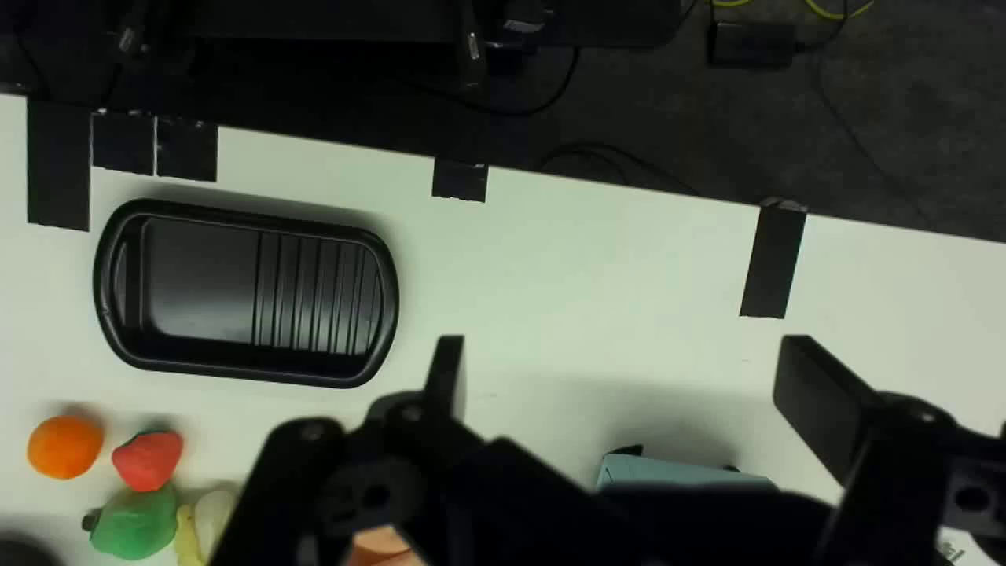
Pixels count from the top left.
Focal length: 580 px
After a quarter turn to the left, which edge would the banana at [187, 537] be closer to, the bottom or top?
bottom

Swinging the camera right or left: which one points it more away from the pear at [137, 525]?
right

